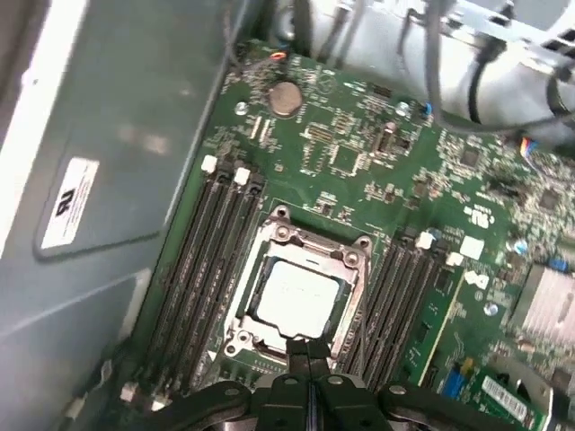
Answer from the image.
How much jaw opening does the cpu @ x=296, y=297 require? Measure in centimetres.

4.5 centimetres

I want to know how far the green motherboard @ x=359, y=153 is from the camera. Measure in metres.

0.226 metres

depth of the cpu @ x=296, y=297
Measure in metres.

0.222 metres

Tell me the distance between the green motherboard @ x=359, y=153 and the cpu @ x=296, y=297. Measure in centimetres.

10.0 centimetres

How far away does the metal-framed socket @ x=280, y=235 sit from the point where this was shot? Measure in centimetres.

22.2 centimetres

